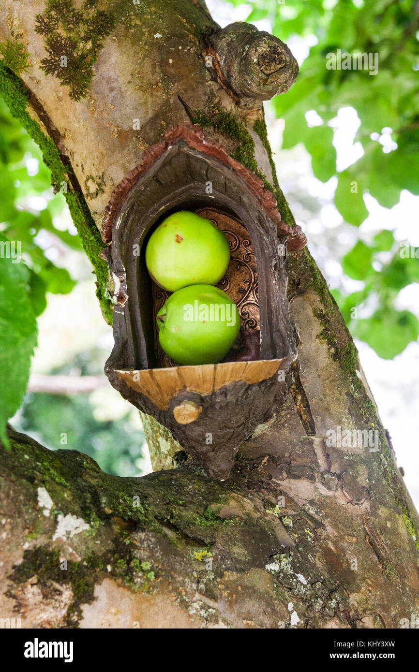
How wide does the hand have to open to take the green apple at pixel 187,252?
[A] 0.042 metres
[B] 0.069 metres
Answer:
B
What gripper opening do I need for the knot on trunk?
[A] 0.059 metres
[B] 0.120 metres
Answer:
A
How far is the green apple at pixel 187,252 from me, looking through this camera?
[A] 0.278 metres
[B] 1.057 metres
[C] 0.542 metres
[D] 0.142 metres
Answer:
C
